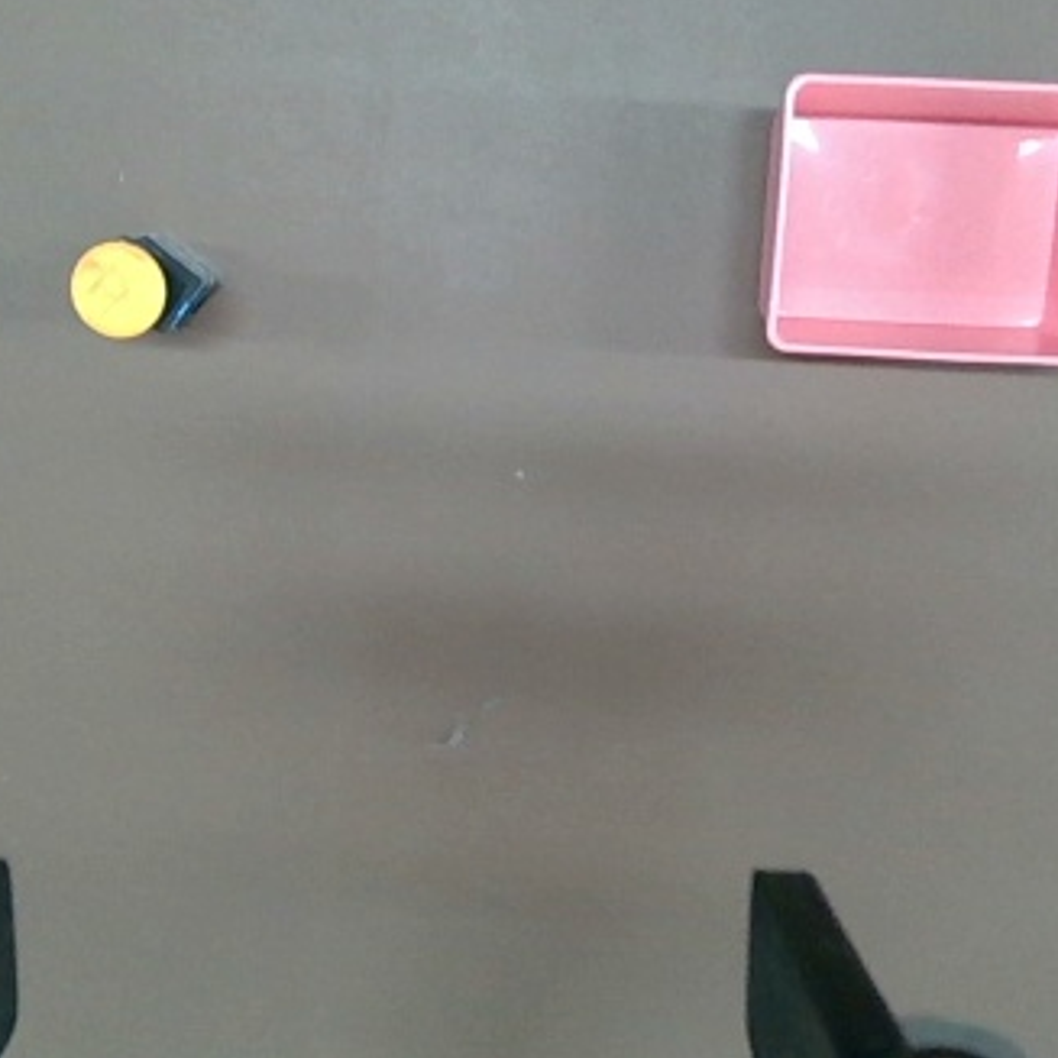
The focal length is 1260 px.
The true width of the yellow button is 38 mm.
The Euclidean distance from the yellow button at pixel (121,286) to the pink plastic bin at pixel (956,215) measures 365 mm.
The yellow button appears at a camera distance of 506 mm.
